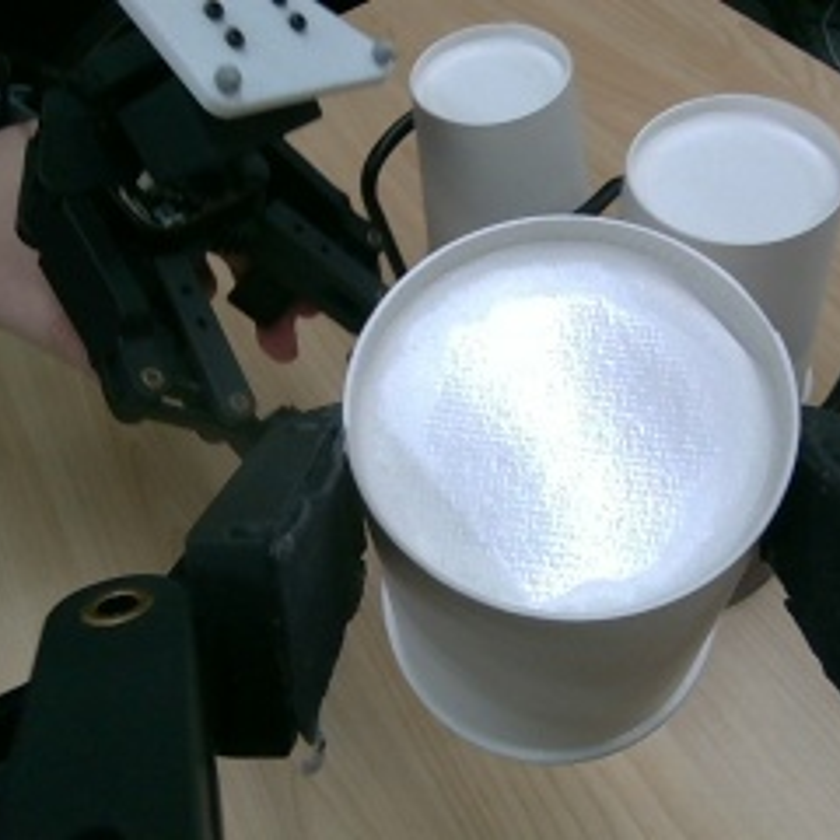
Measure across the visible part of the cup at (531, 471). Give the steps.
Real span ~ 4.8 cm
Opposite edges: (345, 385), (742, 570)
Apparent span = sqrt((742 - 345)**2 + (570 - 385)**2) = 438 px
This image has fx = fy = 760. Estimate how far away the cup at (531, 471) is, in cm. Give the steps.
Distance from the camera = focal length * real span / apparent span = 760 * 4.8 / 438 = 8.3 cm
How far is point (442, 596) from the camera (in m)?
0.082
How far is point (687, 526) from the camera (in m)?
0.083
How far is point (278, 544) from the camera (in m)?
0.065
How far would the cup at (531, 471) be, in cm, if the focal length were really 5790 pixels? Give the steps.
Distance from the camera = focal length * real span / apparent span = 5790 * 4.8 / 438 = 63.5 cm
